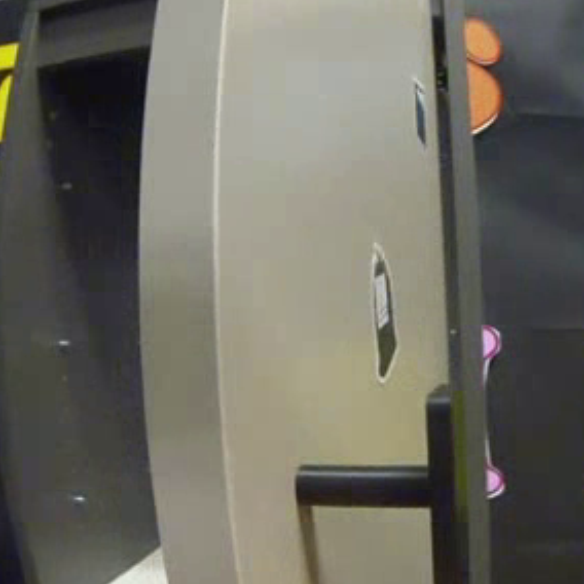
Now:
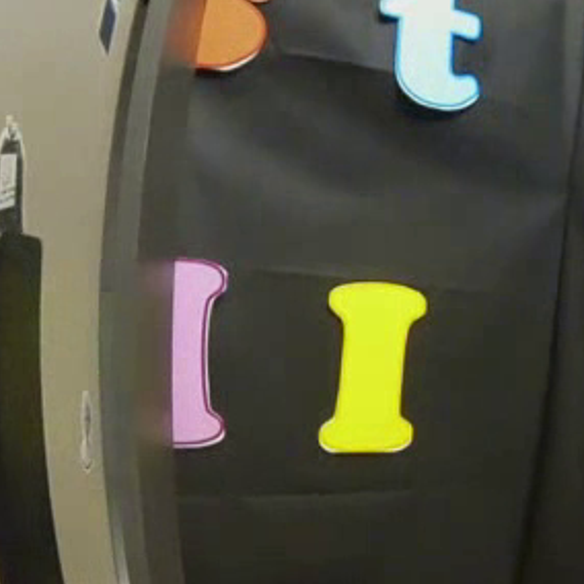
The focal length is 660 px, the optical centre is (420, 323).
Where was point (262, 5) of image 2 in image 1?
[491, 67]
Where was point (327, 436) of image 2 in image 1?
out of view
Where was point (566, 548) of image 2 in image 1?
out of view
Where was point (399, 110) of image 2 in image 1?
out of view
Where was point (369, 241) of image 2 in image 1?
out of view
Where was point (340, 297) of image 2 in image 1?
out of view
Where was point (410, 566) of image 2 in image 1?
out of view
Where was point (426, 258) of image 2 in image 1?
out of view
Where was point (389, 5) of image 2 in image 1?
out of view
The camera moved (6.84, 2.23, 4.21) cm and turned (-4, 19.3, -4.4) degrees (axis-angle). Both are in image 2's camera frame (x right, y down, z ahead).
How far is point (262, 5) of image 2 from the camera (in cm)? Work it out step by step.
In image 1: (491, 67)
Lens distortion: too large to triangulate
Depth by eye ≈ 89.4 cm
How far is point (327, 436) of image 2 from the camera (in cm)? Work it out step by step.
In image 1: out of view, so can't triangulate
Depth by eye ≈ 101.7 cm
